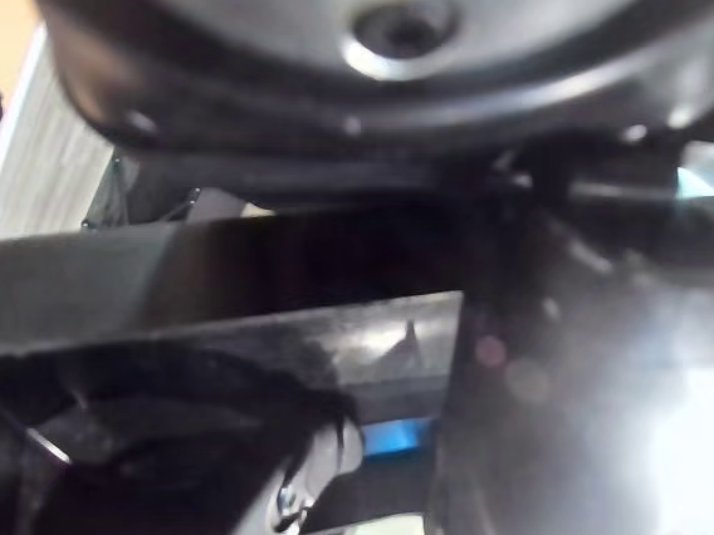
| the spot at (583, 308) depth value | 5.5 cm |
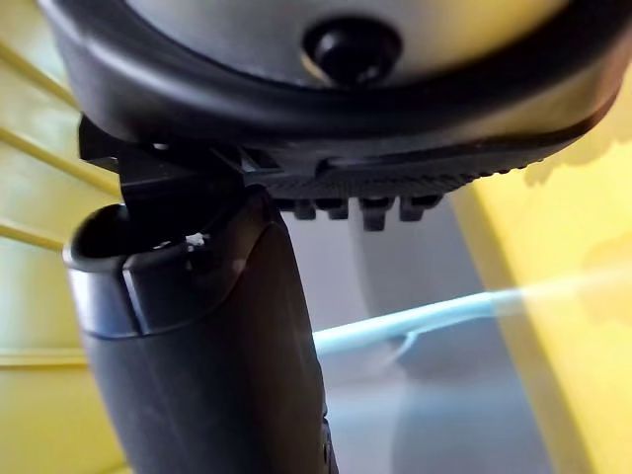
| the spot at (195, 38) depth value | 4.7 cm |
